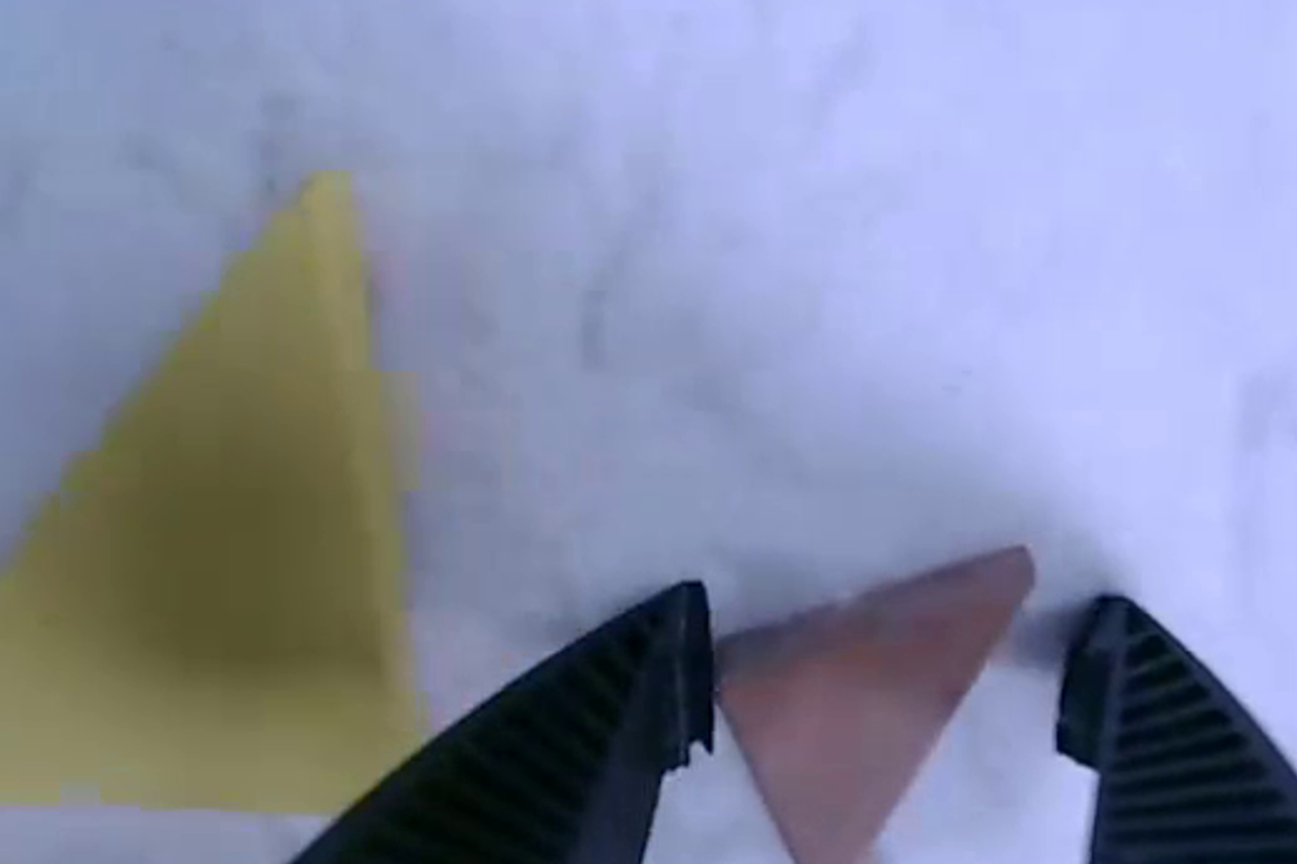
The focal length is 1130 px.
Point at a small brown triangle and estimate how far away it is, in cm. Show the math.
Location: (837, 699)
Opposite edges: (755, 628), (934, 739)
Size in the image = sqrt((934 - 755)**2 + (739 - 628)**2) = 211 px
True size ~ 2.2 cm
Distance from the camera = focal length * true size / size in the image = 1130 * 2.2 / 211 = 11.8 cm
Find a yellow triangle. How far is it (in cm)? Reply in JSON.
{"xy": [186, 639], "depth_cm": 12.2}
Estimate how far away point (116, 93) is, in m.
0.105
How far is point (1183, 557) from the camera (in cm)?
11.6
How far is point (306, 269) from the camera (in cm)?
10.6
